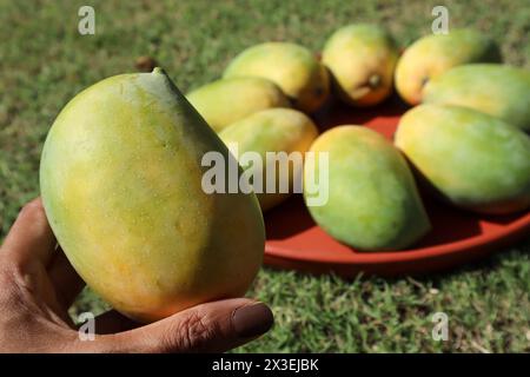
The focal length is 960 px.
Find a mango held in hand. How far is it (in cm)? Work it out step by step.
Location: (146, 200)
Edges: (83, 92), (205, 299)
Size in pixels = √((205 - 83)² + (299 - 92)²) = 240 px
True size ≈ 9.8 cm
Depth = focal length × true size / size in pixels = 960 × 9.8 / 240 = 39.2 cm
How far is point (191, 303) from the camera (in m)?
0.408
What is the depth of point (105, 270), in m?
0.396
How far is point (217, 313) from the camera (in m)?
0.401
